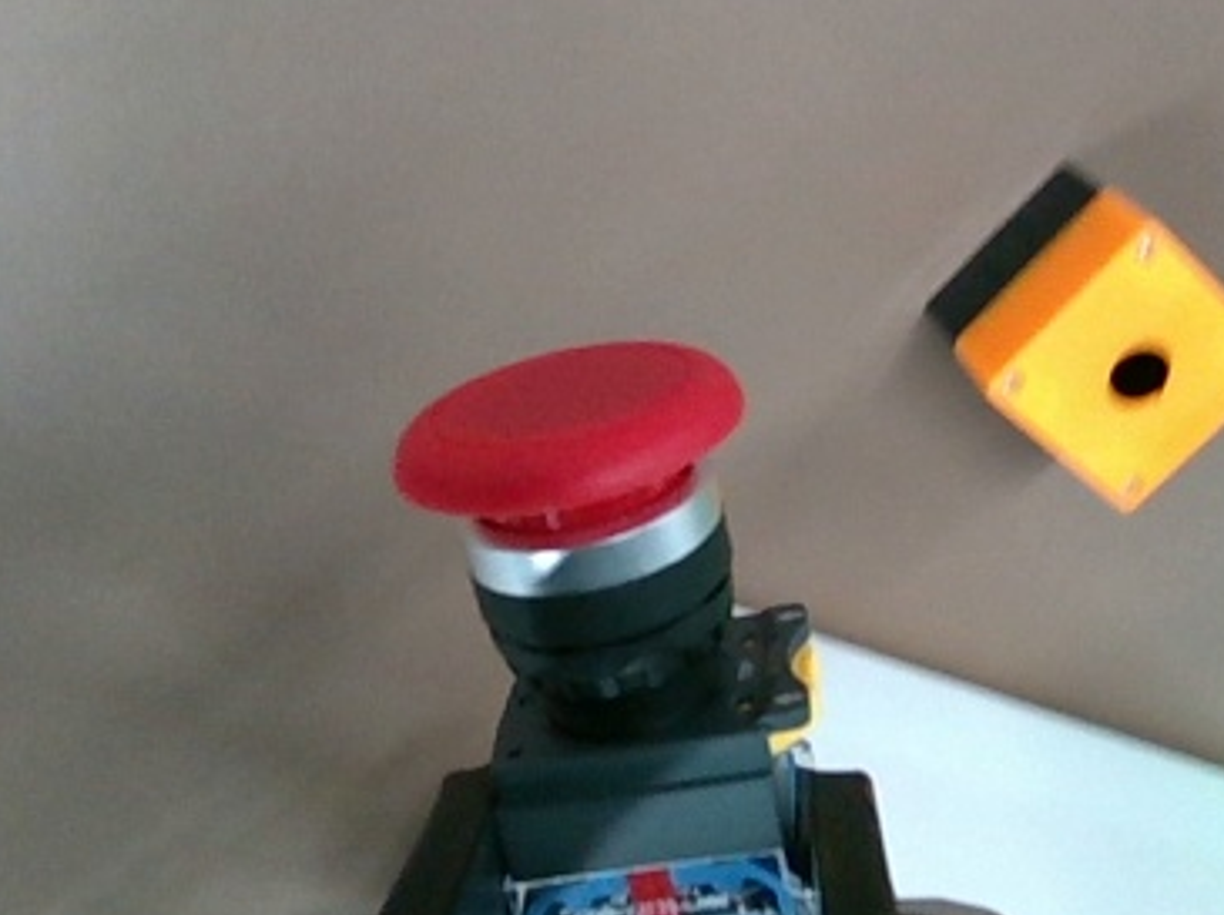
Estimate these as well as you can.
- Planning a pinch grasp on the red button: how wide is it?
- 3.9cm
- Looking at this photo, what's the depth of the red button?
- 13.8cm
